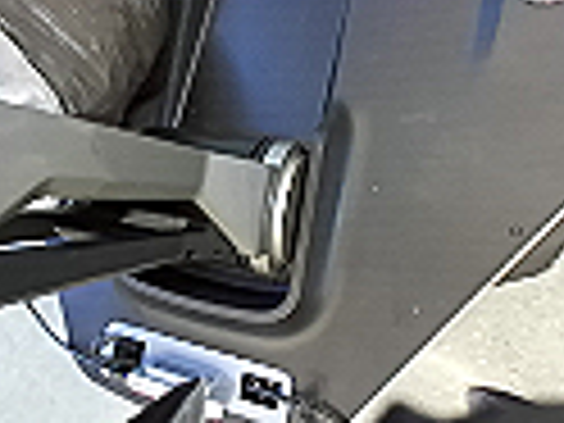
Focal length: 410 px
range to the surface at (261, 284) ... 41 centimeters
the surface at (375, 102) depth from viewpoint ... 43 centimeters
measured depth of the surface at (170, 166) ... 24 centimeters
the surface at (443, 161) depth ... 41 centimeters
the surface at (129, 25) camera depth ... 37 centimeters
straight-line distance the surface at (206, 193) to the surface at (170, 166) ... 4 centimeters
distance from camera to the surface at (206, 193) ... 28 centimeters
